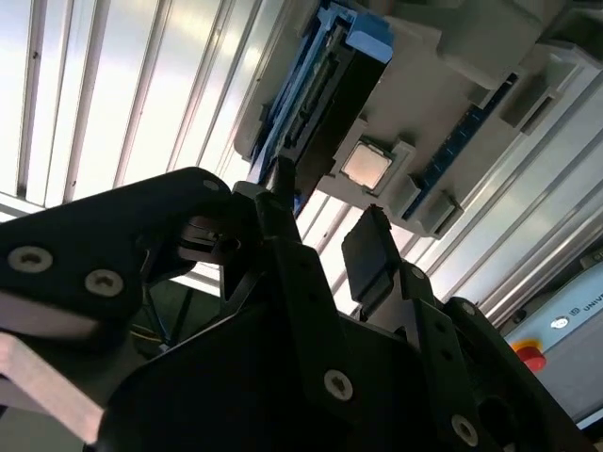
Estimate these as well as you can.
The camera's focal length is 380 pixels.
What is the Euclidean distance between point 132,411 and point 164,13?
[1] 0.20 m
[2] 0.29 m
2
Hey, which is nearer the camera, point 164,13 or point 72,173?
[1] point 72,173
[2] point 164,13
2
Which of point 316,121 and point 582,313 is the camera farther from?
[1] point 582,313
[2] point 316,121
1
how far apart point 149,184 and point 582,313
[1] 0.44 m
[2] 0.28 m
1
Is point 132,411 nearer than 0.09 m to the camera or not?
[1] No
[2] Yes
2
